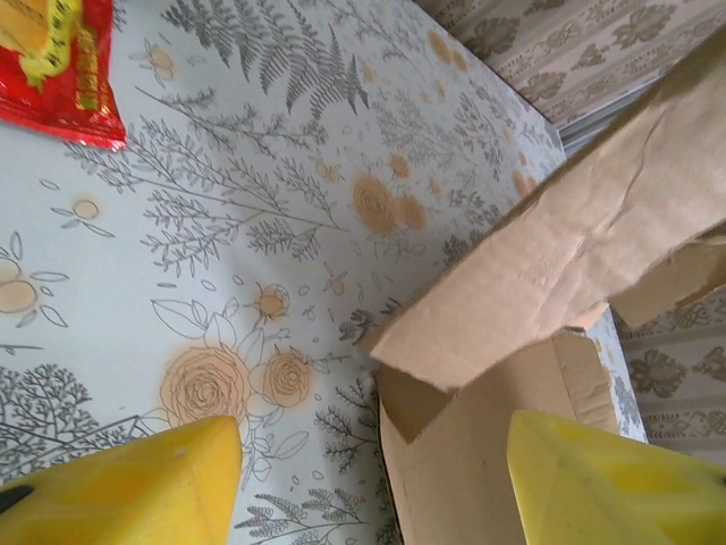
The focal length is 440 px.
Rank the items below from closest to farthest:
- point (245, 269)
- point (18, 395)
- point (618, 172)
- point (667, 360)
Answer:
point (618, 172)
point (18, 395)
point (245, 269)
point (667, 360)

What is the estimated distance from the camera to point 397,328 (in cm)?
16.3

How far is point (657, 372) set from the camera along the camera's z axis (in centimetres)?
62.2

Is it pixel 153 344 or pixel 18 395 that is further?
pixel 153 344

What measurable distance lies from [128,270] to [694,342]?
0.694 metres

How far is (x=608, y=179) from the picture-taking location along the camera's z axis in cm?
12.2

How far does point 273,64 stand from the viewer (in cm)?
28.0

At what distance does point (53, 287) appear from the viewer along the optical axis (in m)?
0.159

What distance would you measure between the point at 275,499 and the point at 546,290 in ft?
0.478

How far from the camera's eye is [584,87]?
65.4cm

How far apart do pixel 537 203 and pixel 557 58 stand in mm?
576

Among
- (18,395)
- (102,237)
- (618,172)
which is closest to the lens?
(618,172)

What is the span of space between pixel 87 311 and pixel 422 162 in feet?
0.925

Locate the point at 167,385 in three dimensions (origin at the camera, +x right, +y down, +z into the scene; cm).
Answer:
(-8.0, 4.5, 17.7)

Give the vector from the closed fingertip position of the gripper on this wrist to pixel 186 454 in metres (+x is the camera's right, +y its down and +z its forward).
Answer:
(-0.032, -0.004, -0.020)

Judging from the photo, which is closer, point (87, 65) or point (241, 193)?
point (87, 65)

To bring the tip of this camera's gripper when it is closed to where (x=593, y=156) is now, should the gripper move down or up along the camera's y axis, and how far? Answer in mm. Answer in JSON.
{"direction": "up", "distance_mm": 66}

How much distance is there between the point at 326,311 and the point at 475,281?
0.120 m

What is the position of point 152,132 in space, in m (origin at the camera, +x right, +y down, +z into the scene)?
(-0.100, -0.066, 0.205)

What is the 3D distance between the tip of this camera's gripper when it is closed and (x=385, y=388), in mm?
154

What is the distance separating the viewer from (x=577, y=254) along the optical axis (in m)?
0.139

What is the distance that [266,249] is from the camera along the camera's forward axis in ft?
0.761

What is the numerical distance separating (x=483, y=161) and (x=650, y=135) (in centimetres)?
36.8

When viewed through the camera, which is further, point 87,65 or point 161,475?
point 87,65

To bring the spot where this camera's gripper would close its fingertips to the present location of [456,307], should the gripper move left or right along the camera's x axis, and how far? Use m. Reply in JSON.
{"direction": "right", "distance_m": 0.029}

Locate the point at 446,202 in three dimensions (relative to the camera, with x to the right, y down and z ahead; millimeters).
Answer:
(69, -61, 384)

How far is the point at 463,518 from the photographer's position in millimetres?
264
